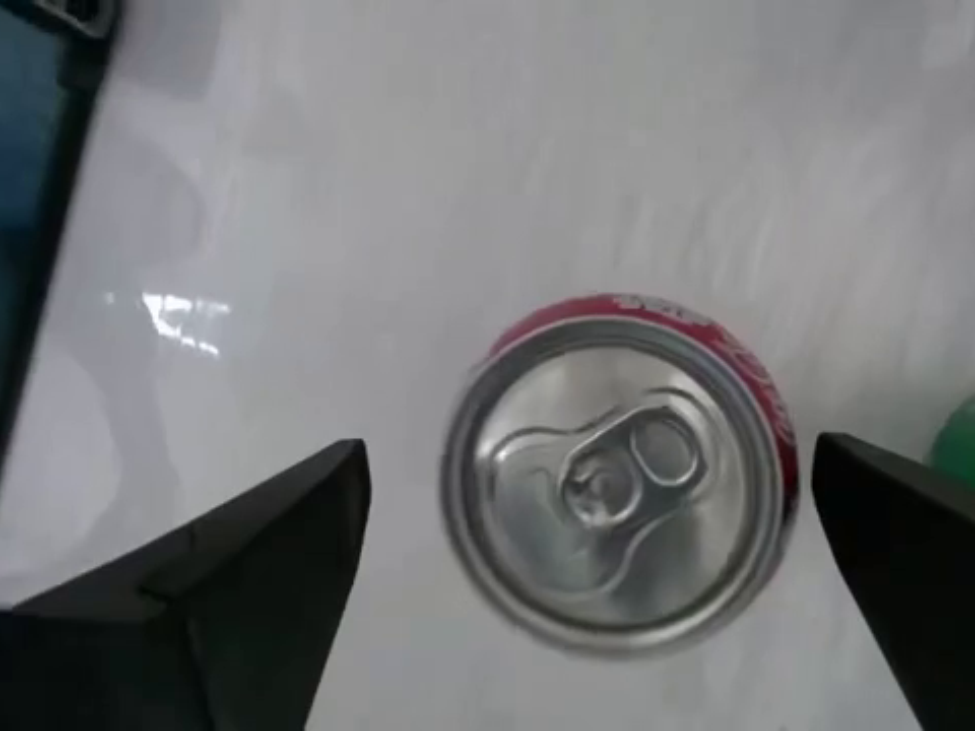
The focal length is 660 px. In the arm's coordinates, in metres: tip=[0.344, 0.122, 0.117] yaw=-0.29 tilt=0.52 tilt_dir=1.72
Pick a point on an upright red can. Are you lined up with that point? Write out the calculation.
Upright red can: at (618, 474)
Going straight down, the gripper lands at: (593, 480)
Gap right in the image ≈ 0.005 m
Gap up in the image ≈ 0.001 m
Image right, in the arm's axes = (cos(yaw), sin(yaw)) = (cos(-0.29), sin(-0.29)) = (0.958, -0.286)
Image up, in the arm's axes = (-sin(yaw), cos(yaw)) = (0.286, 0.958)
Move = gap right × image right + gap up × image up = 0.005 × (0.958, -0.286) + 0.001 × (0.286, 0.958) = (0.005, 0.000) m
New position = tip + move = (0.344, 0.122) + (0.005, 0.000) = (0.349, 0.122) m
Length of the move = √(0.005² + 0.000²) = 0.005 m
Lined up (within 0.02 m)? 0.005 < 0.02, so yes
